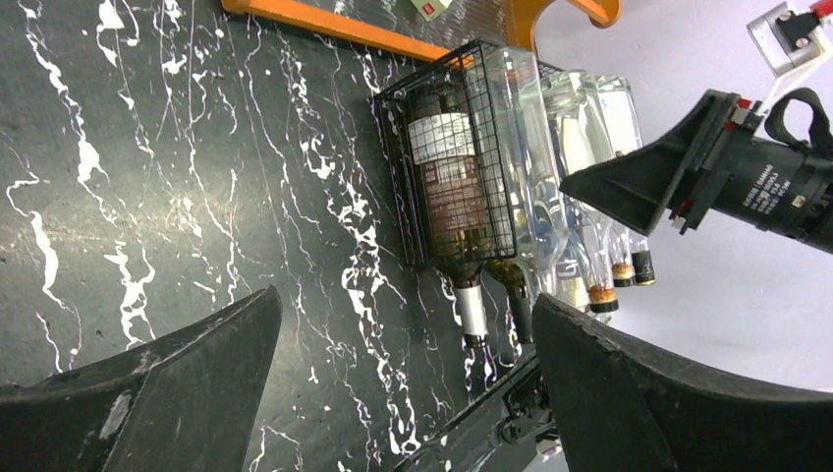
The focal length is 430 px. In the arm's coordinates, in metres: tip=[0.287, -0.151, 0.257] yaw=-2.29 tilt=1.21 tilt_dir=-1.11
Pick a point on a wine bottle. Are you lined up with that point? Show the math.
Wine bottle: at (441, 138)
Going straight down, the gripper lands at: (177, 302)
Error right in the image ≈ 0.219 m
Error up in the image ≈ 0.173 m
Image right, in the arm's axes = (cos(yaw), sin(yaw)) = (cos(-2.29), sin(-2.29)) = (-0.659, -0.752)
Image up, in the arm's axes = (-sin(yaw), cos(yaw)) = (0.752, -0.659)
Move = error right · image right + error up · image up = 0.219 · (-0.659, -0.752) + 0.173 · (0.752, -0.659) = (-0.014, -0.279) m
Goal = tip + move = (0.287, -0.151) + (-0.014, -0.279) = (0.273, -0.430) m
Distance to move = √((-0.014)² + (-0.279)²) = 0.279 m
Lined up (within 0.02 m)? 0.279 ≥ 0.02, so no
